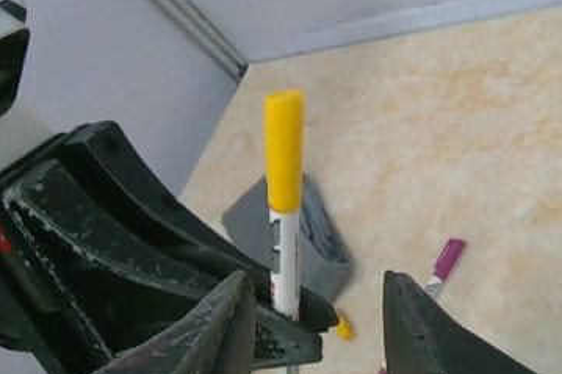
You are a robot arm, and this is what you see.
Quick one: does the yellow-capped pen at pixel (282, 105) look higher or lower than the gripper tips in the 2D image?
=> Higher.
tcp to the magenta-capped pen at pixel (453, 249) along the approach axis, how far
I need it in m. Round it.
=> 0.24 m.
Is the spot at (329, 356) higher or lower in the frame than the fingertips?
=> Lower.
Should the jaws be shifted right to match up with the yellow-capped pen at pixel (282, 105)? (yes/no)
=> No.
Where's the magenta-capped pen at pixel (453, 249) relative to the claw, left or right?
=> Right.
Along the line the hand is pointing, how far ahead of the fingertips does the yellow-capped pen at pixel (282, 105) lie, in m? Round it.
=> 0.06 m.
